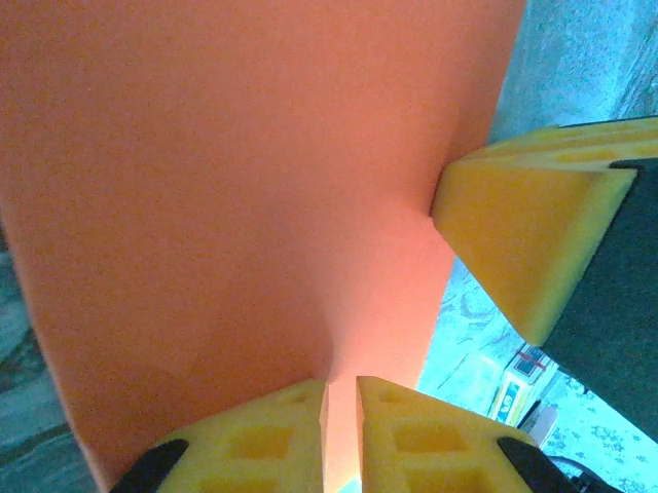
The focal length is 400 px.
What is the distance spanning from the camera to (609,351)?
2.58 inches

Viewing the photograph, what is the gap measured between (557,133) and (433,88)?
0.044 metres

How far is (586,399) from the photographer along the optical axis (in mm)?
617

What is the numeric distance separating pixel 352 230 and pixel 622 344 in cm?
4.9

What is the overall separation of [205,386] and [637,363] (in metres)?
0.069

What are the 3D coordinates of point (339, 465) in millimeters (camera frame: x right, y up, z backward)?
(2, -67, -123)

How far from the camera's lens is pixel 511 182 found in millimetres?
73

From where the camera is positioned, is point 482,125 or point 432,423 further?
point 482,125

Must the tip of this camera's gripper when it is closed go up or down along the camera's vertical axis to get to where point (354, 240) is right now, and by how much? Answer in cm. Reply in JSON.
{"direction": "up", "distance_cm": 3.6}

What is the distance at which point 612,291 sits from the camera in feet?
0.208

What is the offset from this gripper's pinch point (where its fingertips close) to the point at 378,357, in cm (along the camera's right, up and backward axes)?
(1.1, 0.5, -1.7)

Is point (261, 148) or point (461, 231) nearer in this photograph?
point (261, 148)

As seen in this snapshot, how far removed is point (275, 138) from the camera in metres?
0.056

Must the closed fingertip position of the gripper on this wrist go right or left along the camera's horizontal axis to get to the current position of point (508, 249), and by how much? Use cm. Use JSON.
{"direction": "right", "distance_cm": 3.1}

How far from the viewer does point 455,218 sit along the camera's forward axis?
0.088 metres

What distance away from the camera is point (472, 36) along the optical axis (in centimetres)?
7.9

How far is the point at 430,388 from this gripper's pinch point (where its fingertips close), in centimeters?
8.0

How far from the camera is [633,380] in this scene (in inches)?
2.51

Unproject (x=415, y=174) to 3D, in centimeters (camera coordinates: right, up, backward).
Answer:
(1.7, 1.5, -8.5)

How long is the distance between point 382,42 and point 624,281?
0.053m

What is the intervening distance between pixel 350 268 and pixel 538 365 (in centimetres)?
23.1

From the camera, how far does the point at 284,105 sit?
0.055 meters

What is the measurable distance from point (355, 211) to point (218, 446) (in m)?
0.046

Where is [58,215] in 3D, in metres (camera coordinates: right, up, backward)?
(-0.028, 0.003, -0.041)

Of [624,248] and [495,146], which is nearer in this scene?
[624,248]
